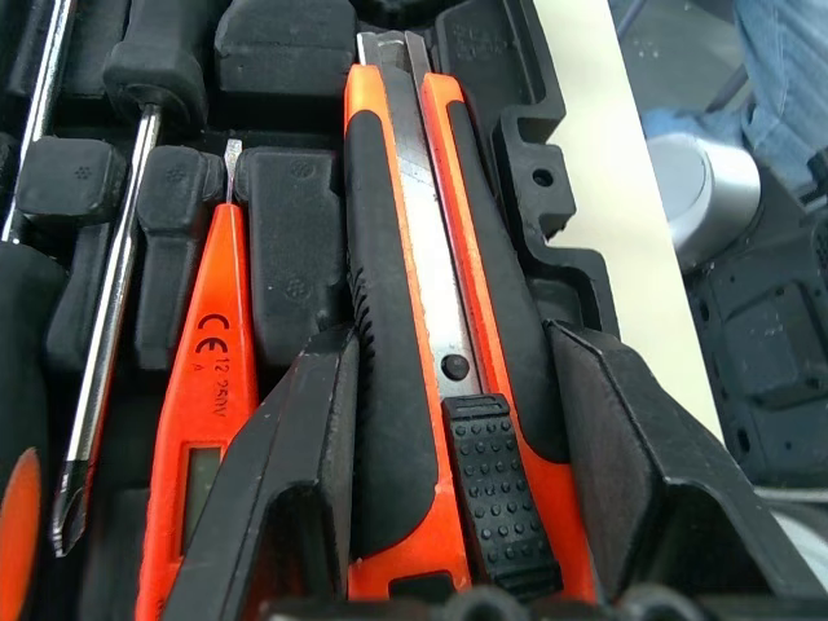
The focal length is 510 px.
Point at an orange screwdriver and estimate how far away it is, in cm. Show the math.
Location: (211, 400)
Endpoints: (171, 376), (257, 397)
Span in the image = √((257 - 171)² + (397 - 376)²) = 89 px
True span ≈ 1.6 cm
Distance from the camera = focal length × true span / span in the image = 510 × 1.6 / 89 = 9.2 cm
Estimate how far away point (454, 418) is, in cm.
9.3
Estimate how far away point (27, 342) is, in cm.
9.3
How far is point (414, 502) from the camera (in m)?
0.083
